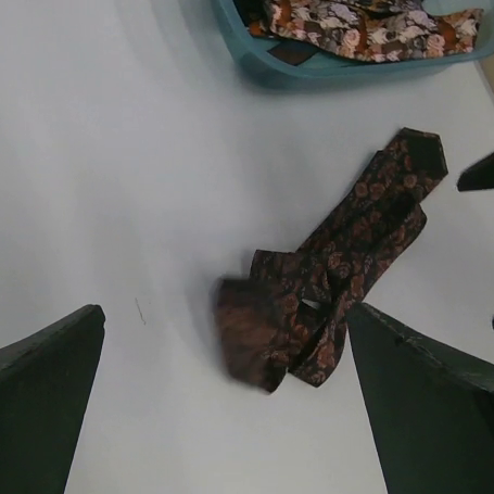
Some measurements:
Along the gripper's pointing direction, the fabric @ (280, 317) lies ahead of the fingertips by 13cm.
Measured from the fingertips, the teal plastic tub @ (261, 65) is 34cm away.
